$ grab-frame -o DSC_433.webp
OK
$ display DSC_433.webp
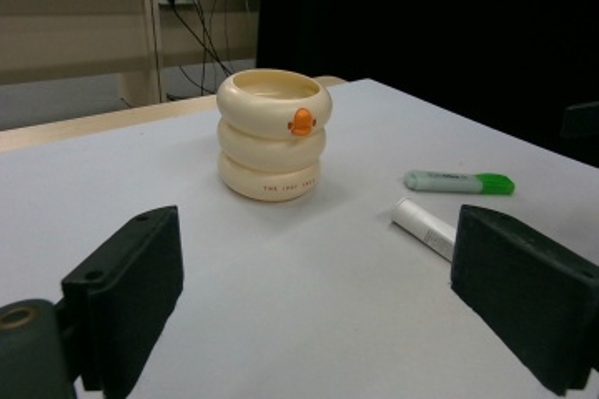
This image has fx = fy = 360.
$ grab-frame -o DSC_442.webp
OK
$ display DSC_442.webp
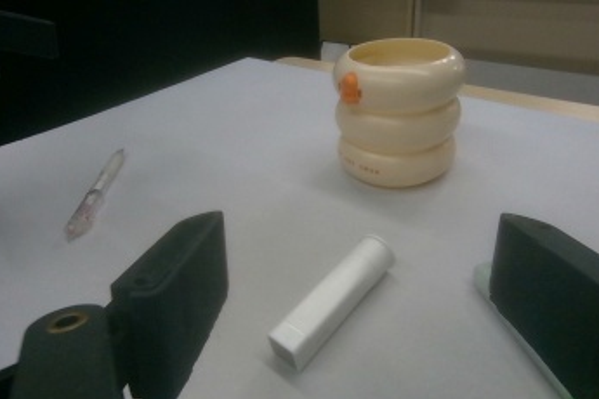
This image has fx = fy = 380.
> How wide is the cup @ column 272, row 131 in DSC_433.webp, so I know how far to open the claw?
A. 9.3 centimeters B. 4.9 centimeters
A. 9.3 centimeters
